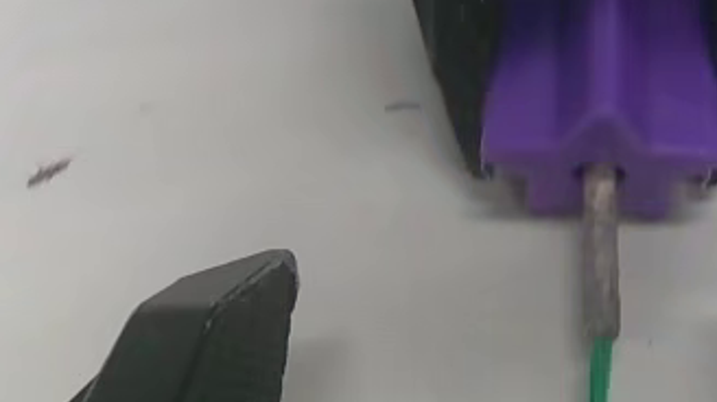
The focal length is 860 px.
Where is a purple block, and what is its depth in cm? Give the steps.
Position in the image: (602, 75)
Endpoints: (495, 72), (715, 81)
Apparent size = sqrt((715 - 495)^2 + (81 - 72)^2) = 220 px
True size: about 3.0 cm
Distance = focal length * true size / apparent size = 860 * 3.0 / 220 = 11.7 cm
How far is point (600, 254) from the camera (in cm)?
11.6
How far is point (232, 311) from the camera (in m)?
0.080
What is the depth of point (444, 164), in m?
0.135
